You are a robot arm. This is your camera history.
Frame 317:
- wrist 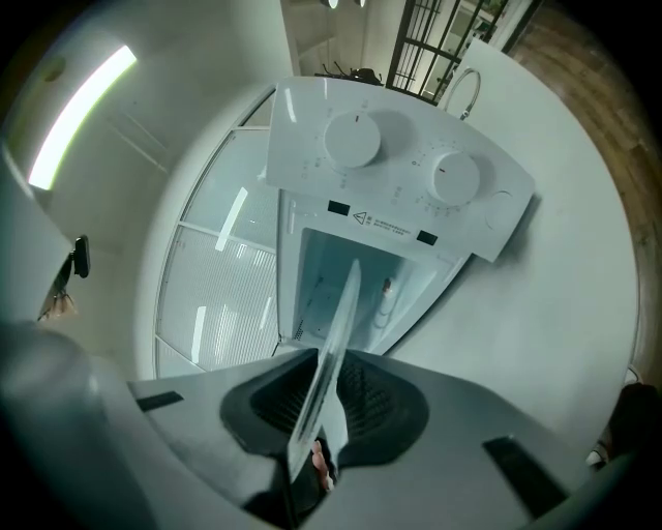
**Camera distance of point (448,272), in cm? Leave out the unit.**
15.7

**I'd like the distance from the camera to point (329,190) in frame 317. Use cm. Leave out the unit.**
12.4

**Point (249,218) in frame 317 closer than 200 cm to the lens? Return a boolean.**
true

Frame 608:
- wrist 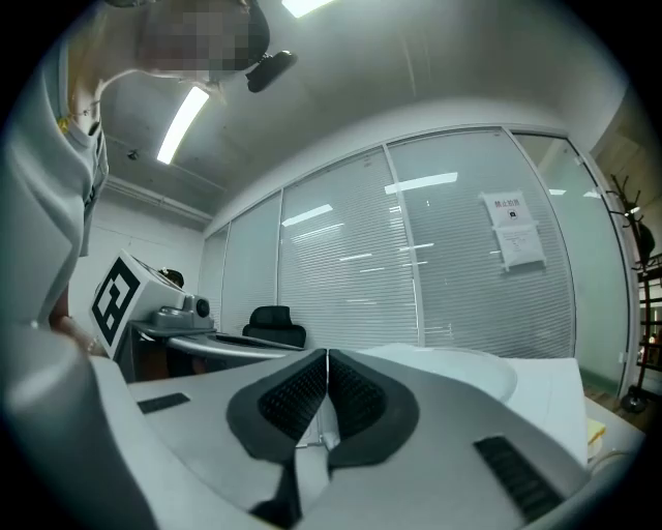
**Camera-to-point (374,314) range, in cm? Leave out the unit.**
89.4

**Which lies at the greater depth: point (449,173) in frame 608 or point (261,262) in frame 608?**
point (261,262) in frame 608

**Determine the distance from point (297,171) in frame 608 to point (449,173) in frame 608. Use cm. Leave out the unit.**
141.3

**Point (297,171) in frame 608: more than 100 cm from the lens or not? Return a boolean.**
true

